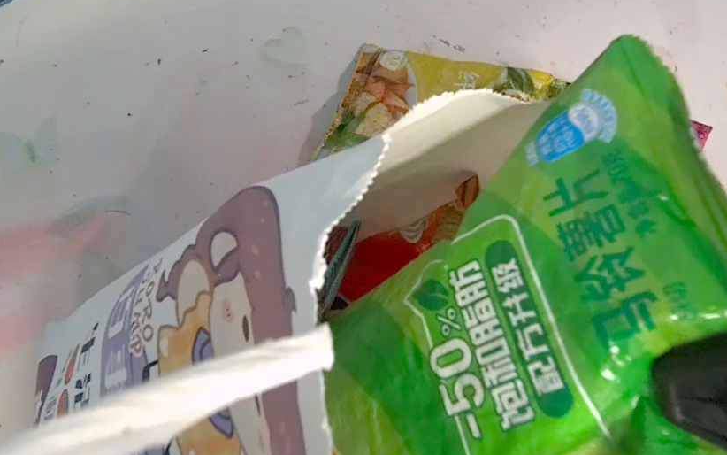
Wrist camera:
**Is the surface at column 63, row 227 more remote from the camera than the surface at column 477, row 202? (yes/no)**
yes

**Tell me how far into the scene the surface at column 561, row 261 sits, measured from the camera. Answer in a sentence.**
In camera coordinates, the surface at column 561, row 261 has a depth of 131 mm.

**Is the surface at column 42, row 135 or is the surface at column 396, row 292 the farther one from the camera? Answer in a sentence.**
Between the surface at column 42, row 135 and the surface at column 396, row 292, the more distant from the lens is the surface at column 42, row 135.

**Find the depth of the surface at column 376, row 62. Answer in a sentence.**
The surface at column 376, row 62 appears at a camera distance of 445 mm.

**How far is the surface at column 208, row 3 from where the picture was taken? Answer in a sentence.**
From where the picture was taken, the surface at column 208, row 3 is about 460 mm away.

**How far is the surface at column 376, row 62 to the surface at column 561, row 261? Answer in a sentence.**
Going straight from the surface at column 376, row 62 to the surface at column 561, row 261 covers 339 mm.

